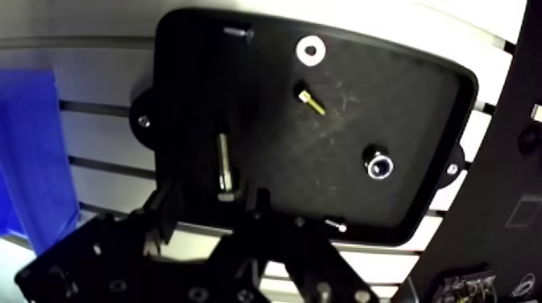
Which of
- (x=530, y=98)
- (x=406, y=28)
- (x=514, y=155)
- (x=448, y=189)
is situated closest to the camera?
(x=406, y=28)

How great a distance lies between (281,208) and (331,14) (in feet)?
0.462

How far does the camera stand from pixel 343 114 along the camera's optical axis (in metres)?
0.191

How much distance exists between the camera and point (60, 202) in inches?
8.38

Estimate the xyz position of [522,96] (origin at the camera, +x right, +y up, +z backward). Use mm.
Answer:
(1236, 310, -1101)

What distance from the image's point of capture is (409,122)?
0.192 meters

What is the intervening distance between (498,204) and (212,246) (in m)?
1.816

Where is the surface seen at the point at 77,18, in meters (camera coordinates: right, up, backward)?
(-0.128, 0.095, -0.163)

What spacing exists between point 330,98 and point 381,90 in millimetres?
33

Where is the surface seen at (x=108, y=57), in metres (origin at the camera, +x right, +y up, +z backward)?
(-0.107, 0.069, -0.179)

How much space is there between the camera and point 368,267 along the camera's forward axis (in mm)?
272

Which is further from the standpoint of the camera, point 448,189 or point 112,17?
point 448,189

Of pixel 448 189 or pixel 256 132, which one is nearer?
pixel 256 132

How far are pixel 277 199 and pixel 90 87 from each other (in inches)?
6.29

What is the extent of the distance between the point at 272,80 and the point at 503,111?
149.2cm

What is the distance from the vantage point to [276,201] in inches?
8.96

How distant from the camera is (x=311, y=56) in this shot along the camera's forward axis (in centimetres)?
17.3

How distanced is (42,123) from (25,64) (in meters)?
0.057

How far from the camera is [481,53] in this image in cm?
16.4

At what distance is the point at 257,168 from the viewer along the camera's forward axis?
21.4 centimetres

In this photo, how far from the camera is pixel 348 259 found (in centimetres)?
26.7

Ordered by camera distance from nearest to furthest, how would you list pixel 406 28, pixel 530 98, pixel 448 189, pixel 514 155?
pixel 406 28
pixel 448 189
pixel 530 98
pixel 514 155

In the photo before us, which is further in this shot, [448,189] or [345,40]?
[448,189]
